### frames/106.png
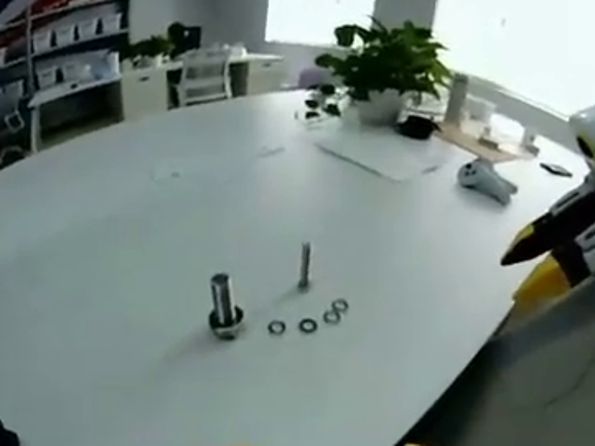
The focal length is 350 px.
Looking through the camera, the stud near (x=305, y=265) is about 38.5 centimeters away.
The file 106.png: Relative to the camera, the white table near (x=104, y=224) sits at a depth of 51.8 centimeters.
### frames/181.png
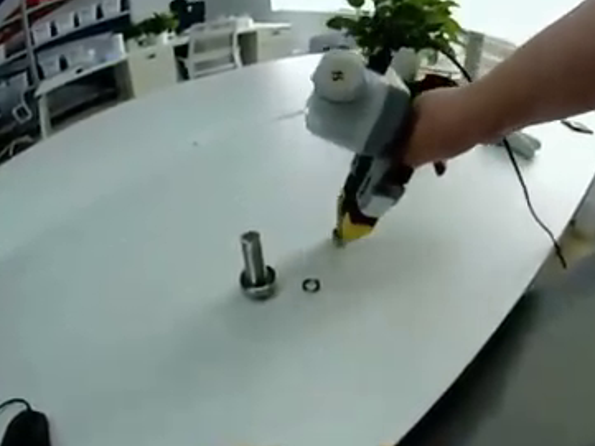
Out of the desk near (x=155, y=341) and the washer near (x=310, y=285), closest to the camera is the desk.
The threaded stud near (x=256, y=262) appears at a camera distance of 32.0 centimeters.
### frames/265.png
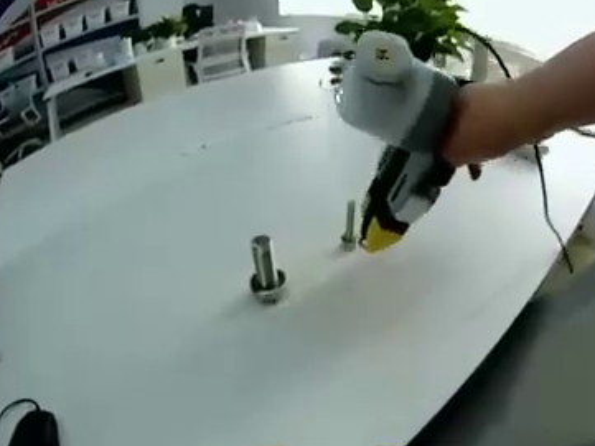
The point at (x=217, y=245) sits 42.2 centimeters from the camera.
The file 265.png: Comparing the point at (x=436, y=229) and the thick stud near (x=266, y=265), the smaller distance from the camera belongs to the thick stud near (x=266, y=265).
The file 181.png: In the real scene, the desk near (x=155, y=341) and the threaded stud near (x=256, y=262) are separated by 12.6 centimeters, point to point.
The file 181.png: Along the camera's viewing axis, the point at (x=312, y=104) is 25.8 centimeters out.
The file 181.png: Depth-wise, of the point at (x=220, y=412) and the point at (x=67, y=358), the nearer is the point at (x=220, y=412).
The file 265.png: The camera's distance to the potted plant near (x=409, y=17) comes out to 84.8 centimeters.
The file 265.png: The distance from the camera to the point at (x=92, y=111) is 430.7 centimeters.
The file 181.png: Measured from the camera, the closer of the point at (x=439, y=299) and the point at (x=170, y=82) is the point at (x=439, y=299).
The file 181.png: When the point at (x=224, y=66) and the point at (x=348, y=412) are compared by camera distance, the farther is the point at (x=224, y=66).
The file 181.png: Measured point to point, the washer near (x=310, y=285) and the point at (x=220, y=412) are 15.8 centimeters apart.
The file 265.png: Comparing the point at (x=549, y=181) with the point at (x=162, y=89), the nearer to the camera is the point at (x=549, y=181).
